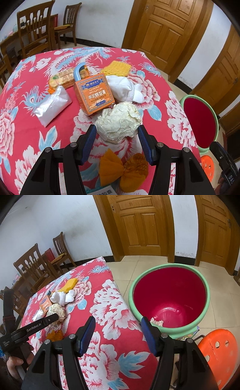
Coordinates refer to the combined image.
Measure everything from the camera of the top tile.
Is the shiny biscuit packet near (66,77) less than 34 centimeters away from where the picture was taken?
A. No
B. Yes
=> B
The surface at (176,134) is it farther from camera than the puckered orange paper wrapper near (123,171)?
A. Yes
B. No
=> A
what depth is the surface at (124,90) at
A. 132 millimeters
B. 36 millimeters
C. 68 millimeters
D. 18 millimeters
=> A
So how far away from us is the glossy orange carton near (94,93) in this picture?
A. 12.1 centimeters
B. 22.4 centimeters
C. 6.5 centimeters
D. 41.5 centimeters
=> A
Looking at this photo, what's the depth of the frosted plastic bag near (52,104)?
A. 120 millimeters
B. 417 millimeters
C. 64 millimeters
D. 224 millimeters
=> A
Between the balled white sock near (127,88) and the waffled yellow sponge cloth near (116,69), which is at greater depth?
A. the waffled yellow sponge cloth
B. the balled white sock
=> A
